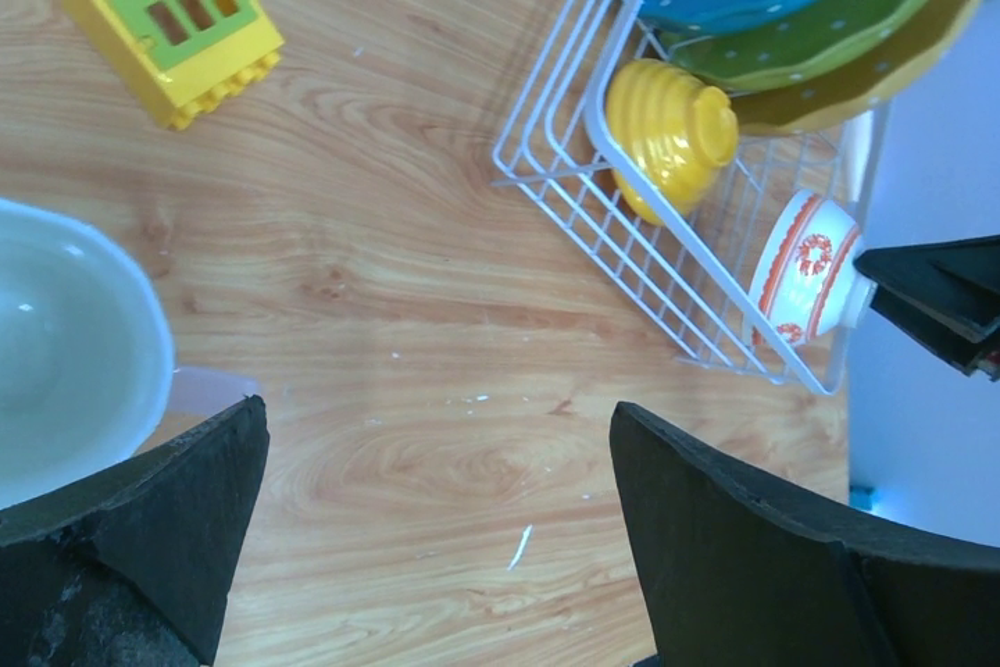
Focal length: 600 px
Sorting the image centre and the red-and-white patterned bowl near [811, 292] by x ascending, which comes first, the object or the centre?
the centre
Which side of the yellow bowl near [668, 114] would you tap to send it toward the middle of the picture, right or left?
right
